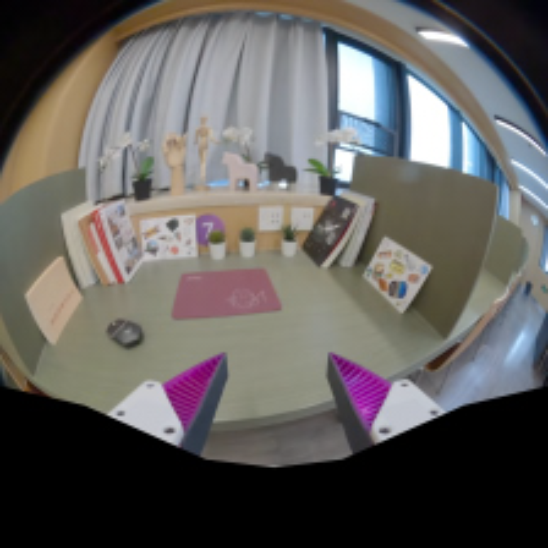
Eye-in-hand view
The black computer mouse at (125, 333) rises 3.3 centimeters from the work surface.
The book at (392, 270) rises 12.6 centimeters from the work surface.
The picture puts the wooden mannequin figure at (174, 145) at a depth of 60.2 centimeters.
